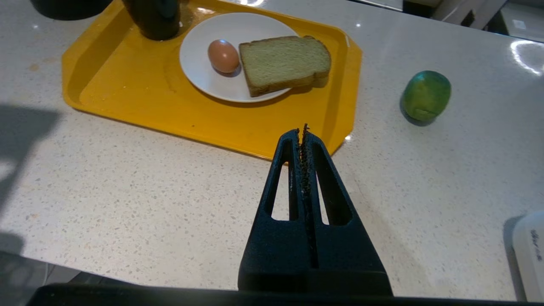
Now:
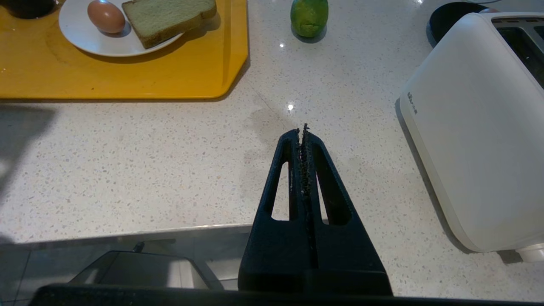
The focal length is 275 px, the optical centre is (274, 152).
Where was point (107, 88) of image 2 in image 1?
[206, 128]
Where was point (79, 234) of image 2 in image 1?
[149, 283]
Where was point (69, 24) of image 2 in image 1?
[188, 55]
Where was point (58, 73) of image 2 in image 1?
[166, 101]
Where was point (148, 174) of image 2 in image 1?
[225, 236]
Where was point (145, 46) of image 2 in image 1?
[251, 95]
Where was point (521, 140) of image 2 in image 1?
out of view
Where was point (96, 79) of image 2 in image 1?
[198, 116]
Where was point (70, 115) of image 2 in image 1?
[167, 149]
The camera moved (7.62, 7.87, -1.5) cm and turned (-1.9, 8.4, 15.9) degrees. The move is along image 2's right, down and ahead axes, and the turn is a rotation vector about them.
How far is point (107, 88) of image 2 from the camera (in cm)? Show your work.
Same point in image 1: (206, 128)
Lens distortion: small
With the camera's turn undone = (206, 128) rotated by (1.9, -8.4, -15.9) degrees = (156, 144)
Parallax in y = 144 - 88 = 56 px
Pixels from centre = 144 - 152 = -8 px
Depth = (focal length * move down - pixels from centre * move ahead) / parallax = (275 * 7.87 - (-8) * (-1.5)) / 56 = (2164.25 - 12) / 56 = 2152.25 / 56 = 38.4 cm
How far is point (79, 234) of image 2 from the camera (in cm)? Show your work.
Same point in image 1: (149, 283)
Lens distortion: small
With the camera's turn undone = (149, 283) rotated by (1.9, -8.4, -15.9) degrees = (143, 317)
Parallax in y = 317 - 234 = 83 px
Pixels from centre = 317 - 152 = 165 px
Depth = (focal length * move down - pixels from centre * move ahead) / parallax = (275 * 7.87 - 165 * (-1.5)) / 83 = (2164.25 - (-247.5)) / 83 = 2411.75 / 83 = 29.1 cm
